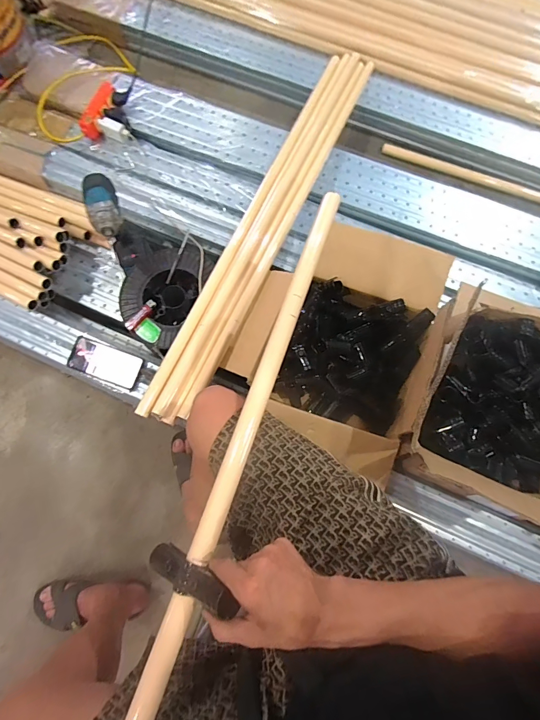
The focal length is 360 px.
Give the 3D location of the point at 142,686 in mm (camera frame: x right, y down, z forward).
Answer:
(-130, 334, 366)

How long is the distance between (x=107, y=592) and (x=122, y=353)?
50.5cm

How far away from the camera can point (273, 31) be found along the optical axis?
1.11 metres

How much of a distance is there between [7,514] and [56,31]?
5.106 feet

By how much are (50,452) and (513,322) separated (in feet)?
3.67

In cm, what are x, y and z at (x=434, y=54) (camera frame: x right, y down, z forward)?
(50.3, -93.3, 109.1)

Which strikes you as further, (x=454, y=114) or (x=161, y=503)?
(x=454, y=114)

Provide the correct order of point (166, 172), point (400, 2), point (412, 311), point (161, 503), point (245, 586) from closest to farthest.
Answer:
point (245, 586)
point (412, 311)
point (161, 503)
point (166, 172)
point (400, 2)

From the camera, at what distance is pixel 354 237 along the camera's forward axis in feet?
2.58

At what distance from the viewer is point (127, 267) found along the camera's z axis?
2.750 ft

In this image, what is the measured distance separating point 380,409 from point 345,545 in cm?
44.6

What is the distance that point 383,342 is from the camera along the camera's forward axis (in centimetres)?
79.8

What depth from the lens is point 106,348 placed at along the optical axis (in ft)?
2.69

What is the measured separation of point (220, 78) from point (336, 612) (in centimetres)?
140.3

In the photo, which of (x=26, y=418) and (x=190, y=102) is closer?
(x=26, y=418)

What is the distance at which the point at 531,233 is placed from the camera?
972 millimetres

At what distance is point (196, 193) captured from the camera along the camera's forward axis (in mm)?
984

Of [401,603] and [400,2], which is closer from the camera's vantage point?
[401,603]

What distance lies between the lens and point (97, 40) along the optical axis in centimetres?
119.0

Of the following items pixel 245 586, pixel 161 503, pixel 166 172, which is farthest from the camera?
pixel 166 172

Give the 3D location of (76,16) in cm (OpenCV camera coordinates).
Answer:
(-64.5, -114.4, 119.1)

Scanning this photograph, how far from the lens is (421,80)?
1087 mm

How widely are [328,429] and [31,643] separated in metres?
0.86
